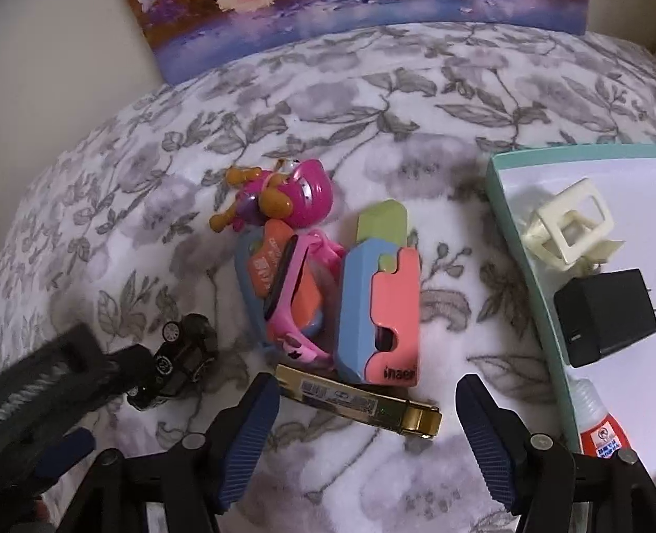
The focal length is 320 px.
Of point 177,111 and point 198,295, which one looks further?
point 177,111

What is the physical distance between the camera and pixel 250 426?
8.3 centimetres

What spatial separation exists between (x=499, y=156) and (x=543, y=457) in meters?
0.156

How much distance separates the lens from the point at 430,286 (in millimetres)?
166

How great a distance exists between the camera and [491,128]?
20.2cm

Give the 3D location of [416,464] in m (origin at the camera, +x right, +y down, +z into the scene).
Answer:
(0.041, 0.096, 0.130)

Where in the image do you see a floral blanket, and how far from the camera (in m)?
[360, 498], 0.128 m

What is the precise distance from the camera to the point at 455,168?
0.193 meters

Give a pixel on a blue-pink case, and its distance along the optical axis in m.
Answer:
(381, 311), 0.140 m

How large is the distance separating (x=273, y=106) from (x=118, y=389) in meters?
0.237

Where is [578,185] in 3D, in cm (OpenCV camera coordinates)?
(13.5, -4.8, 13.2)

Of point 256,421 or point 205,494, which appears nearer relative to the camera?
point 205,494

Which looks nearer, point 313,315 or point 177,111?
point 313,315

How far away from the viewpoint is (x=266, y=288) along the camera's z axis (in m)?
0.167

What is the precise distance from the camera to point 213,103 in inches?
12.09

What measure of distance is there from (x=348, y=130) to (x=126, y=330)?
228mm

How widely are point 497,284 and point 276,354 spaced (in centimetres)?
12.8

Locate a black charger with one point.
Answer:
(605,316)

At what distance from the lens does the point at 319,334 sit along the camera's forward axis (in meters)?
0.160

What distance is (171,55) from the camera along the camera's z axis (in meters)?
0.330
